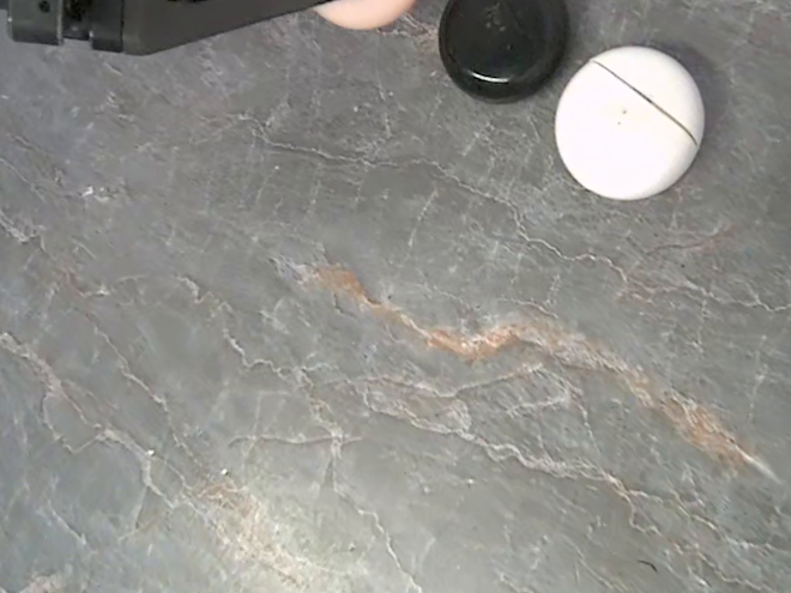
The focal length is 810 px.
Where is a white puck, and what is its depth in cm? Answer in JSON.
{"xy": [632, 97], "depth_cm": 27.1}
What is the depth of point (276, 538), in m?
0.293
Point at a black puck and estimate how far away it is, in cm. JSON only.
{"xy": [503, 32], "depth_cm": 29.4}
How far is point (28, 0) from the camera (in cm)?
21.6
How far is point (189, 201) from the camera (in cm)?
33.6
